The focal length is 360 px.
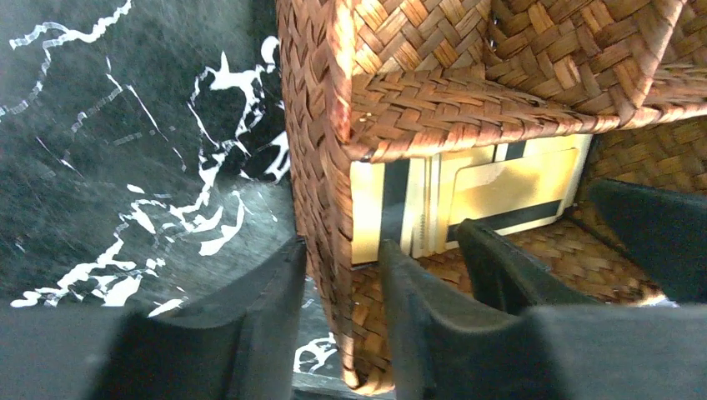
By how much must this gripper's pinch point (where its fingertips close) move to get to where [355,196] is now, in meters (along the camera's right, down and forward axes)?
(0.007, -0.021, 0.028)

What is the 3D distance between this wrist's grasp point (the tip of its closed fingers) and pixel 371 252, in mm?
55

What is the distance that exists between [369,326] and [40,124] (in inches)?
6.14

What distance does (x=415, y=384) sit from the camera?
2.90 inches

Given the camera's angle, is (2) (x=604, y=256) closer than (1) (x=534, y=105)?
No

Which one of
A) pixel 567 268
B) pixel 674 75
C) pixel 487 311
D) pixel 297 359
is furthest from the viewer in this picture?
pixel 297 359

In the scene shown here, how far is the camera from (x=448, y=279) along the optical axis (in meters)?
0.205

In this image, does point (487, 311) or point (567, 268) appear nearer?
point (487, 311)

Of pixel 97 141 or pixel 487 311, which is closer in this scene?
pixel 487 311

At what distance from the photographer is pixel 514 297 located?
0.130 metres

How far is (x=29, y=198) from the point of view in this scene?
0.144 metres

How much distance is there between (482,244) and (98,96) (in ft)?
0.530

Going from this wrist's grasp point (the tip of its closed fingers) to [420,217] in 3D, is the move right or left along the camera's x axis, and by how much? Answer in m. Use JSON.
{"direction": "right", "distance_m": 0.043}

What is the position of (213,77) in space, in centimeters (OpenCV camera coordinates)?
(-5.3, -5.0, 14.2)

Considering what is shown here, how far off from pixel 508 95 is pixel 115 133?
155mm

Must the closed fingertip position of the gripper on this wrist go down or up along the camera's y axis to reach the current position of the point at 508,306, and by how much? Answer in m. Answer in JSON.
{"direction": "down", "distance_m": 0.021}

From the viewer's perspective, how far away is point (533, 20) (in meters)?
0.141

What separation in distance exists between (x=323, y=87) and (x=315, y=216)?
5.1 centimetres

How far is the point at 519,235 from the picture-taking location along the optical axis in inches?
9.30

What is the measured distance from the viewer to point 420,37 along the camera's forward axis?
0.155 m

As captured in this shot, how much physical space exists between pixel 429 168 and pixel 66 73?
0.511ft

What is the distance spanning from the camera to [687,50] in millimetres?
169

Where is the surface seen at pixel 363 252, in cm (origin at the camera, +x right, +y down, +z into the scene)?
(0.9, 2.7, 19.9)

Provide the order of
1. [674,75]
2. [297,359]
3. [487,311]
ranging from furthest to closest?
[297,359]
[674,75]
[487,311]

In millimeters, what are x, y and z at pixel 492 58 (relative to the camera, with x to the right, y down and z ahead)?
(65, -65, 160)

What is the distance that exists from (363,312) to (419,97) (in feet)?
0.342

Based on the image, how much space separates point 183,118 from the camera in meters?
0.146
